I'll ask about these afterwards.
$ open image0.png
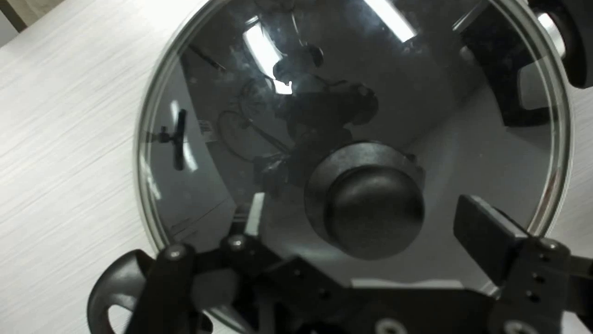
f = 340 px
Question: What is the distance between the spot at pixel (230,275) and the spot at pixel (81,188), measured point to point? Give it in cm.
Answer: about 26.8 cm

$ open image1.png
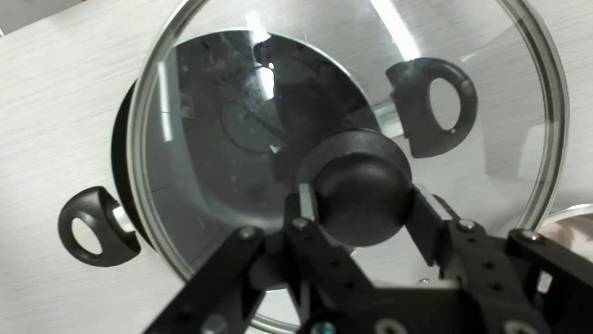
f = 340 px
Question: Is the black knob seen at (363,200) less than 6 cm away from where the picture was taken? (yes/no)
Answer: no

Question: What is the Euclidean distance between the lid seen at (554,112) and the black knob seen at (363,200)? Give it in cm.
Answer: about 12.7 cm

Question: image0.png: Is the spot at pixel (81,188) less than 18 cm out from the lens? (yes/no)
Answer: no

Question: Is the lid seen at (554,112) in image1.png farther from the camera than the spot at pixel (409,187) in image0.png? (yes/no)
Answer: yes

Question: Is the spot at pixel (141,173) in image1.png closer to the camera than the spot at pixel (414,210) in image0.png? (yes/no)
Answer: no

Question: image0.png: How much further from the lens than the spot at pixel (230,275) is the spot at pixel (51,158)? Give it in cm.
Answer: about 19.2 cm

